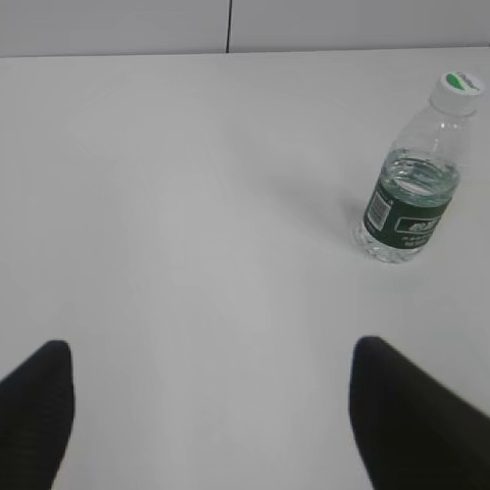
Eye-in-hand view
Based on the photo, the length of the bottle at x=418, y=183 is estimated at 0.170m.
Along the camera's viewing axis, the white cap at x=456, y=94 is 0.371m out.
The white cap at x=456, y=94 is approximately 0.032m in width.
